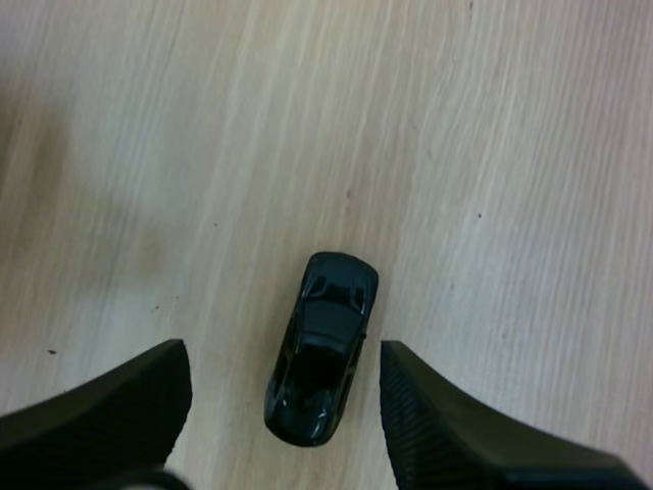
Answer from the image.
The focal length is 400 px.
The glossy car is roughly 2.6 cm across.
End to end, the glossy car spans about 6.7 cm.
The distance of the table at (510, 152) from the glossy car at (321, 347) is about 10.6 cm.
